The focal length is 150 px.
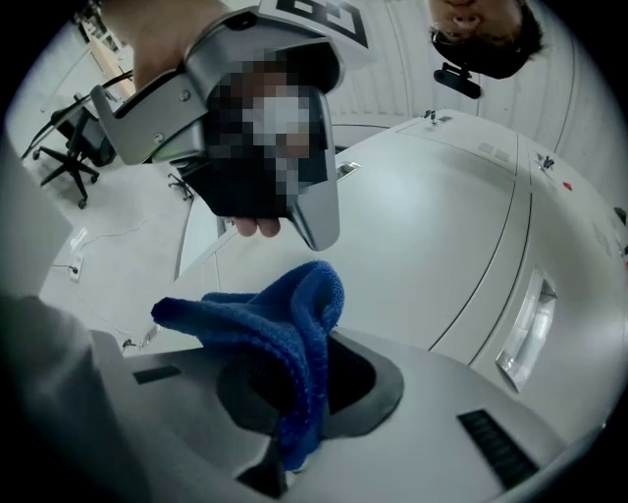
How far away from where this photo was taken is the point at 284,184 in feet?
0.242

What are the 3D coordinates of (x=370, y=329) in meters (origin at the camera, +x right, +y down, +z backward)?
(0.041, 0.058, -0.099)

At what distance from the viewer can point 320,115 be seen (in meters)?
0.056

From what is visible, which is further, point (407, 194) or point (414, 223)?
point (407, 194)

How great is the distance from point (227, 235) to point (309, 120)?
0.814ft

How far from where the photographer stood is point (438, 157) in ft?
0.571

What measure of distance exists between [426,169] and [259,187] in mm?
226

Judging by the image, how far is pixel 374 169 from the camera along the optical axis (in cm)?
20.1

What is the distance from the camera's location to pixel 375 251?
13.3cm

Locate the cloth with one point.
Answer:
(286,335)

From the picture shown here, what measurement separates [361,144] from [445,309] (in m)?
0.318

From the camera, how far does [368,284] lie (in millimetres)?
119

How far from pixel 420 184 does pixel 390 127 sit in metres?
1.802

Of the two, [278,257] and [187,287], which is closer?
[278,257]

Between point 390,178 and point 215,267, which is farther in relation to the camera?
point 215,267

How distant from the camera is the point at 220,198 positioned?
91 mm

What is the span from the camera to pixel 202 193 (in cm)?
8.8

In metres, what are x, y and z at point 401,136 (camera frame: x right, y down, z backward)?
(0.185, -0.247, -0.244)
